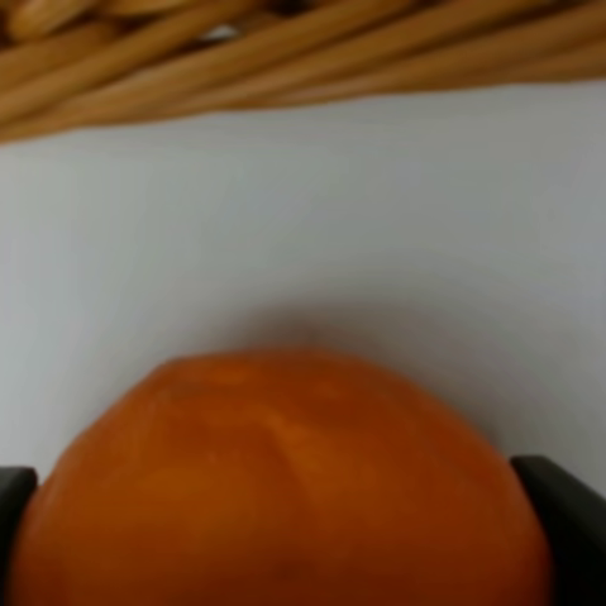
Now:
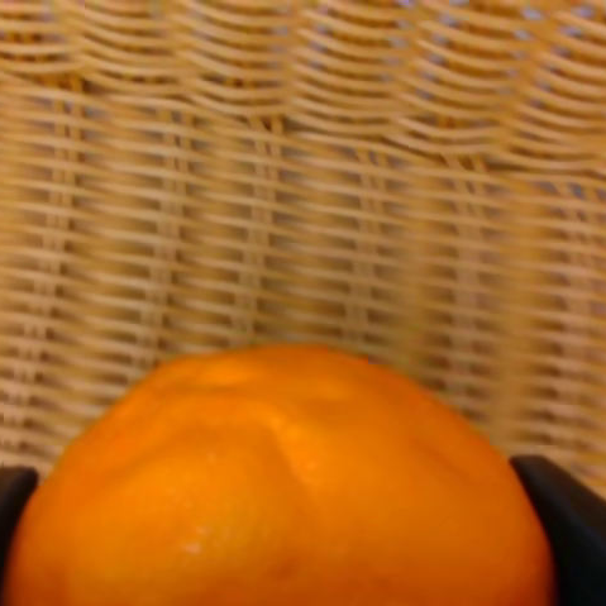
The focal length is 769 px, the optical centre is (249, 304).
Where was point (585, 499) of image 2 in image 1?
on the gripper
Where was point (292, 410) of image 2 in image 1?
moved
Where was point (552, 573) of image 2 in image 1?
on the gripper
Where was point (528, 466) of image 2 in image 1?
on the gripper
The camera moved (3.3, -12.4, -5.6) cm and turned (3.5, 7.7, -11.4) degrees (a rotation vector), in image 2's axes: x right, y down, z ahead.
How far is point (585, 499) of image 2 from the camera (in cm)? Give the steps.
Match in image 1: it moves with the camera, so can't triangulate
Depth by eye ≈ 10.1 cm
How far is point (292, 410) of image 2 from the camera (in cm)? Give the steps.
Match in image 1: it moved, so can't triangulate
Depth by eye ≈ 9.3 cm
